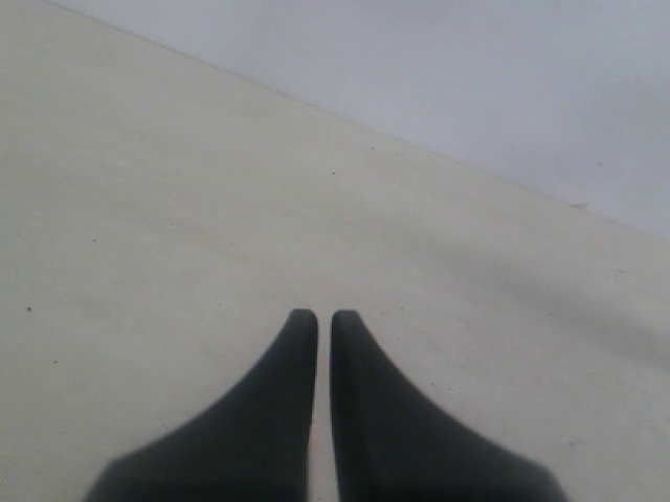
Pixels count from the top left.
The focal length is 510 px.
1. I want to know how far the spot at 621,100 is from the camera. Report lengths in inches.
~23.7 in
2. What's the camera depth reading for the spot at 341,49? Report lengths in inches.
~24.0 in
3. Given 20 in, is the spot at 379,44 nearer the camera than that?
no
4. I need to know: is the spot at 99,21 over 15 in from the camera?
yes
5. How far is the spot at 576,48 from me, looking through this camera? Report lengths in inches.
~22.6 in
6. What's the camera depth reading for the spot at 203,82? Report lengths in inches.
~24.6 in
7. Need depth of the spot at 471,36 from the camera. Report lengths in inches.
~22.8 in
